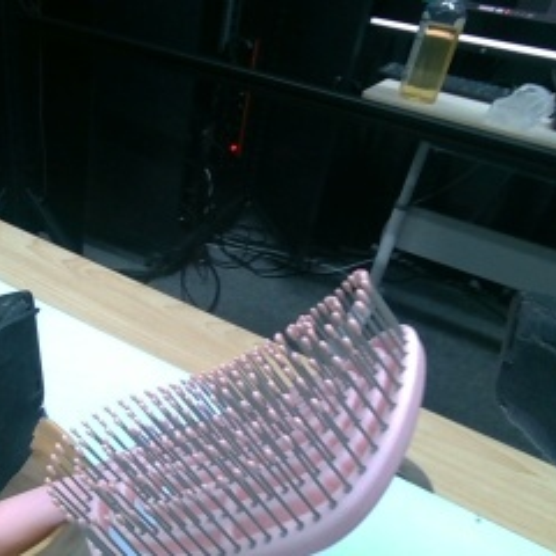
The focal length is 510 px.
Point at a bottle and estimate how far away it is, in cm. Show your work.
Location: (434, 28)
Edges: (413, 42), (450, 55)
Apparent size = sqrt((450 - 413)**2 + (55 - 42)**2) = 39 px
True size ~ 7.7 cm
Distance from the camera = focal length * true size / apparent size = 510 * 7.7 / 39 = 100.7 cm
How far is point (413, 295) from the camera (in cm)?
186.7
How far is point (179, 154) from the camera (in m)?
1.42
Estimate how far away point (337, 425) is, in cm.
11.9
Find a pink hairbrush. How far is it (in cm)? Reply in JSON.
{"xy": [235, 464], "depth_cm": 13.2}
